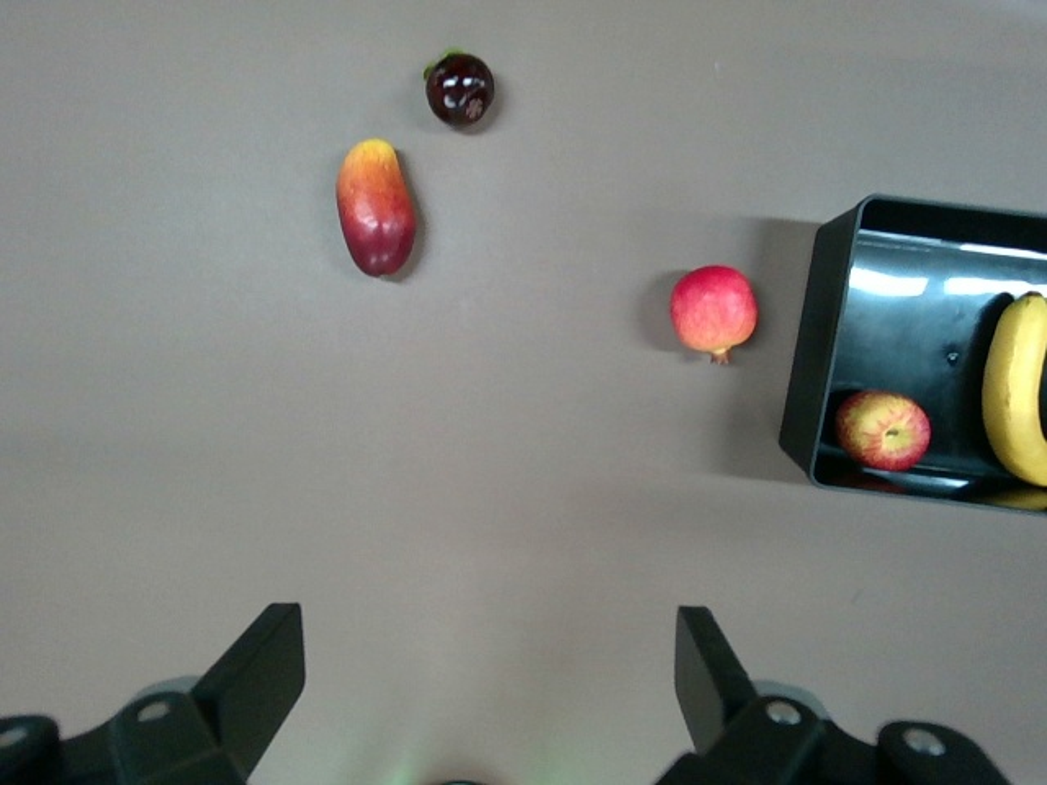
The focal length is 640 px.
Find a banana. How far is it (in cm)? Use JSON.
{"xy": [1013, 391], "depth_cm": 57.0}
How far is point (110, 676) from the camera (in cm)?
69.3
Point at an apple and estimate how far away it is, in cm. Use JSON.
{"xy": [884, 430], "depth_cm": 55.7}
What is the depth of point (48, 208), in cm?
61.8
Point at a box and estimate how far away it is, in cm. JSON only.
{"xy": [812, 376], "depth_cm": 55.6}
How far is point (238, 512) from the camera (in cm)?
66.0
